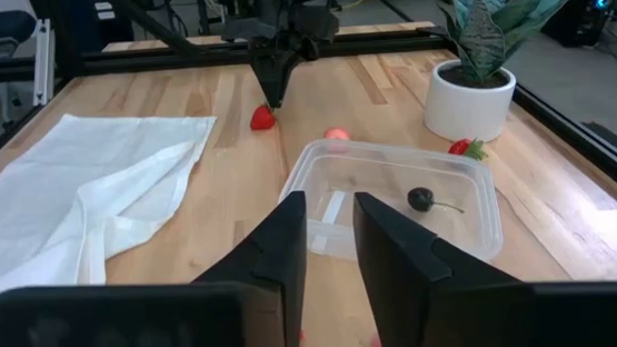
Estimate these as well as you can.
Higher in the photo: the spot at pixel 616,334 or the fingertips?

In the photo, the fingertips appear higher than the spot at pixel 616,334.

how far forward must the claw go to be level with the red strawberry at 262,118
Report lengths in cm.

Close to 37.9 centimetres.

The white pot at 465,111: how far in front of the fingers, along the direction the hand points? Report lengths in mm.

Around 326 millimetres to go.

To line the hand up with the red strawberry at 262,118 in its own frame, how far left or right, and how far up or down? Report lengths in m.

It's 0.067 metres to the left and 0.082 metres down.

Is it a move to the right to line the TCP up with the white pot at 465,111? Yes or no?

yes

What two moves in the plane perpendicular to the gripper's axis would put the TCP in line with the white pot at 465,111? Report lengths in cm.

The in-plane displacement from the gripper axis to the white pot at 465,111 amounts to 18.3 centimetres to the right and 5.8 centimetres down.

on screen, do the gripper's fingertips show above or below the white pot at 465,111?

In the image, the gripper's fingertips are below the white pot at 465,111.

